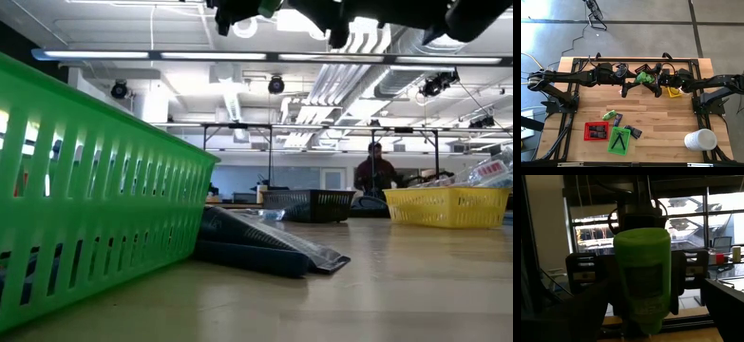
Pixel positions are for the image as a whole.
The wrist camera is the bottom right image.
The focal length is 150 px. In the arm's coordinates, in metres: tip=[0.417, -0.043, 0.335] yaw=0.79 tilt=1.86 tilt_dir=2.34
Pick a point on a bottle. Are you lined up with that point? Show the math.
Bottle: pixel (643, 275)
Going straight down, the gripper lands at: (659, 283)
Offset right in the picture ≈ -0.010 m
Offset up in the picture ≈ -0.004 m
Picture right, in the arm's axes = (cos(yaw), sin(yaw)) = (cos(0.79), sin(0.79)) = (0.704, 0.710)
Picture up, in the arm's axes = (-sin(yaw), cos(yaw)) = (-0.710, 0.704)
Move = offset right × picture right + offset up × picture up = -0.010 × (0.704, 0.710) + (-0.004) × (-0.710, 0.704) = (-0.004, -0.010) m
New position = tip + move = (0.417, -0.043) + (-0.004, -0.010) = (0.413, -0.053) m
Length of the move = √((-0.004)² + (-0.010)²) = 0.011 m
Lined up (within 0.02 m)? 0.011 < 0.02, so yes
